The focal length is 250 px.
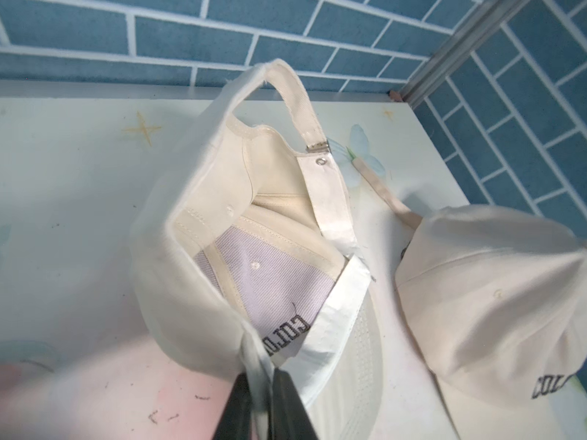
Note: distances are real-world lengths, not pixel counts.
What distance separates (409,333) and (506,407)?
84 mm

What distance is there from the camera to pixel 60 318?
129mm

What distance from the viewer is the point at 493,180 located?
0.462 meters

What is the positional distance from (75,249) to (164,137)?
0.114 m

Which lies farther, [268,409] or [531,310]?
[531,310]

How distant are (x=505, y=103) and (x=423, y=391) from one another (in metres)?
0.423

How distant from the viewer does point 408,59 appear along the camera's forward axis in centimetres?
44.2

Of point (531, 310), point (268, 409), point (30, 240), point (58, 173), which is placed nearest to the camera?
point (268, 409)

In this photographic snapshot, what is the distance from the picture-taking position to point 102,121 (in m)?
0.191

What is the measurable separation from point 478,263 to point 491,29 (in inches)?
15.14

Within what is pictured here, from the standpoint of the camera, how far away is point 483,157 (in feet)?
1.536

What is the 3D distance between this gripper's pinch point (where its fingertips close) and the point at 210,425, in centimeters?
9.9

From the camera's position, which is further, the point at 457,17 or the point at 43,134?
the point at 457,17

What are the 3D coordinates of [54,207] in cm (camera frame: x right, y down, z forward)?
(-16.4, -0.8, 15.0)

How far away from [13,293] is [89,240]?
1.87 inches

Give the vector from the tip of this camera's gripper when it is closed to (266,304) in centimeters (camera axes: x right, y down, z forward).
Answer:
(-0.9, 0.6, 9.6)

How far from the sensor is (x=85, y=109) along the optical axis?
0.188m

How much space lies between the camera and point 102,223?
0.161m

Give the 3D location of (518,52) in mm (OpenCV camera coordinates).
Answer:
(317, -224, 417)

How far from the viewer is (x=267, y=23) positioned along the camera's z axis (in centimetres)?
27.2

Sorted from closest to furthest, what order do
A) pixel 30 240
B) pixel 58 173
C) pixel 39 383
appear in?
pixel 39 383 < pixel 30 240 < pixel 58 173

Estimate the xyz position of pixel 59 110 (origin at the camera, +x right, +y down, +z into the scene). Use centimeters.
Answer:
(-18.6, -8.1, 17.8)

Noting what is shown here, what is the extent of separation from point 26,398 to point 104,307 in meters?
0.054

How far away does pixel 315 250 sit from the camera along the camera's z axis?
0.715 ft

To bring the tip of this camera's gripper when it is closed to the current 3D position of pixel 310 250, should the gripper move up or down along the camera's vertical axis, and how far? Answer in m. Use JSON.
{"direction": "up", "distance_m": 0.031}

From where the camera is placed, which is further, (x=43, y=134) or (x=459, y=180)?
(x=459, y=180)

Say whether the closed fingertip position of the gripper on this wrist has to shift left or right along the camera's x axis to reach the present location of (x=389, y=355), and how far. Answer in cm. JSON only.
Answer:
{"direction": "right", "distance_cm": 10.1}
